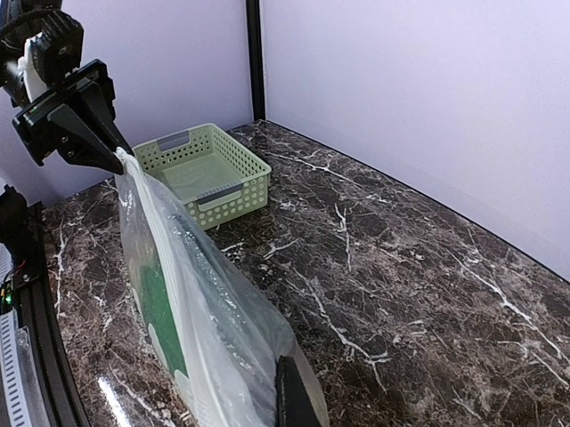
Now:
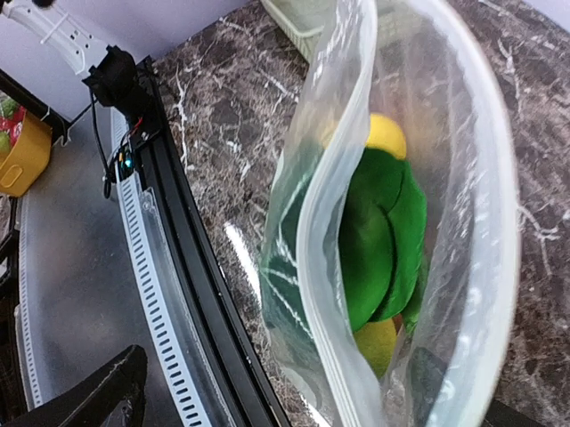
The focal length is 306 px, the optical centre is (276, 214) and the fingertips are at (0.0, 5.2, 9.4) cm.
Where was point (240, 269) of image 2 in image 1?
[100, 407]
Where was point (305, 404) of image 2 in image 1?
out of view
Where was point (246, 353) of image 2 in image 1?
out of view
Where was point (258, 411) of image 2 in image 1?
out of view
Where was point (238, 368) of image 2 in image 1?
out of view
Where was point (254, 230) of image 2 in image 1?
[112, 374]
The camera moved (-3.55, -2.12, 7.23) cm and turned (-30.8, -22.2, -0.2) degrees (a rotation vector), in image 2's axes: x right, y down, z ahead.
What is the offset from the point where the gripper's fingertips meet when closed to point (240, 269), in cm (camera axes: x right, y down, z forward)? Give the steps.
Match in image 1: (100, 407)
Lens distortion: too large to triangulate
Estimated depth: about 34.6 cm
Right of the camera: about -4.2 cm
Down from the camera: about 6.4 cm
From the fingertips = (right, down, depth) - fingertips = (-4.2, 6.4, 34.6) - (0.0, 5.2, 9.4) = (-4.2, 1.2, 25.2) cm
Is that point where the fingertips would close? no
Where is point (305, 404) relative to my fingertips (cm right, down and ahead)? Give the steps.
Match in image 1: out of view, so can't triangulate
Estimated depth: about 26.6 cm
Right of the camera: about 2.9 cm
Down from the camera: about 19.2 cm
From the fingertips = (right, down, depth) - fingertips = (2.9, 19.2, 26.6) - (0.0, 5.2, 9.4) = (2.9, 14.0, 17.2) cm
Is that point where the fingertips would close? no
